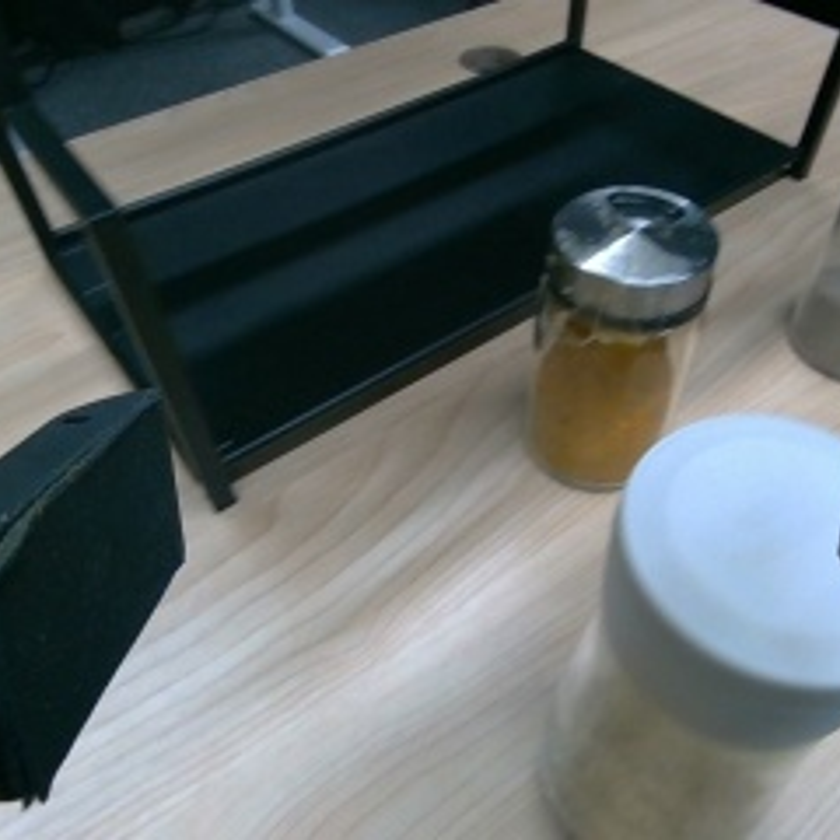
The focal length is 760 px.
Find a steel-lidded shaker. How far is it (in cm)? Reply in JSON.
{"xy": [635, 239], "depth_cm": 24.3}
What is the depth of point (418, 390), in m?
0.344
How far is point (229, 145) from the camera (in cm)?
49.9
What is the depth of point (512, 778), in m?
0.230
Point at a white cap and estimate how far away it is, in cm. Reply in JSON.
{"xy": [757, 638], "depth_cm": 11.9}
